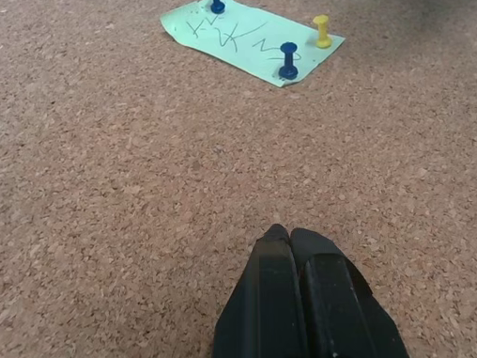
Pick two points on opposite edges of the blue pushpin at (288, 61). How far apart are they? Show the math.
True size: about 1.4 cm
Edge pixels: (288, 42), (288, 79)
Size in the image = 79 - 42 = 37 px
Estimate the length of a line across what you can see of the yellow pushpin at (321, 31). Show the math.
True size: about 1.4 cm
Edge pixels: (319, 15), (324, 48)
Size in the image = sqrt((324 - 319)^2 + (48 - 15)^2) = 33 px
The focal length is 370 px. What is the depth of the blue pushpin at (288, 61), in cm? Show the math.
Depth = focal length * true size / size in the image = 370 * 1.4 / 37 = 14.0 cm
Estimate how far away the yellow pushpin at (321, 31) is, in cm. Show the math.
Depth = focal length * true size / size in the image = 370 * 1.4 / 33 = 15.7 cm
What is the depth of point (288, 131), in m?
0.13
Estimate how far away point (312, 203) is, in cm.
11.4
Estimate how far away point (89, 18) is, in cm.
17.6
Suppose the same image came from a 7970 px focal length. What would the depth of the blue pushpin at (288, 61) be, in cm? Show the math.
Depth = focal length * true size / size in the image = 7970 * 1.4 / 37 = 301.6 cm
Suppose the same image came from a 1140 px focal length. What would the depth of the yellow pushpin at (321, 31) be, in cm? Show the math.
Depth = focal length * true size / size in the image = 1140 * 1.4 / 33 = 48.4 cm
